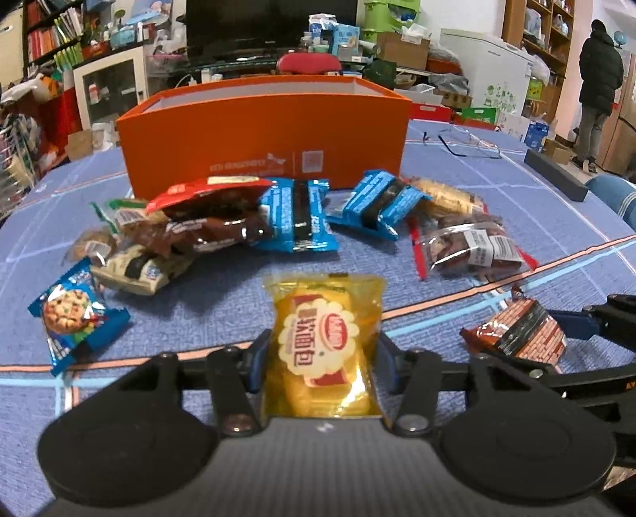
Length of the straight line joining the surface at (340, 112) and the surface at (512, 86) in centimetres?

around 210.5cm

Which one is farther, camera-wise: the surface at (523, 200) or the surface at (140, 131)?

the surface at (523, 200)

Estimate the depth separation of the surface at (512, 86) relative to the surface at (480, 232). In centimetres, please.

around 128.6cm

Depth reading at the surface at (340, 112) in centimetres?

around 24.9cm

